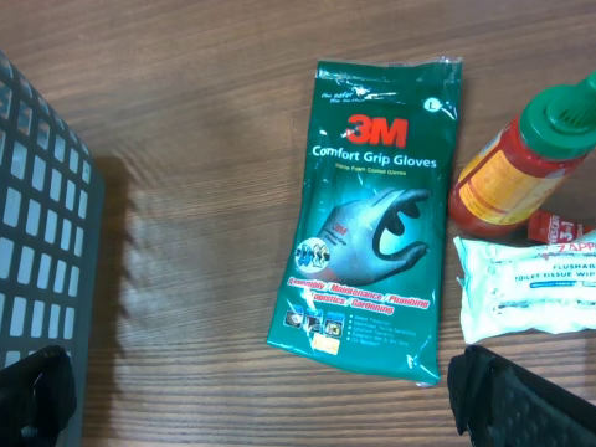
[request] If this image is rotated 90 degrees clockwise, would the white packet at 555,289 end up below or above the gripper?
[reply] Below.
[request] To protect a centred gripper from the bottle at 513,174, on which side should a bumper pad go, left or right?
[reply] Right.
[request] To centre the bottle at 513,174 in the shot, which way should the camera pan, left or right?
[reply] Right.
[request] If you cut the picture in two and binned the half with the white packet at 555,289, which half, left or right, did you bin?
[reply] Right.
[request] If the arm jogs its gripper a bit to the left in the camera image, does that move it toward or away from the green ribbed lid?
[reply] Away from.
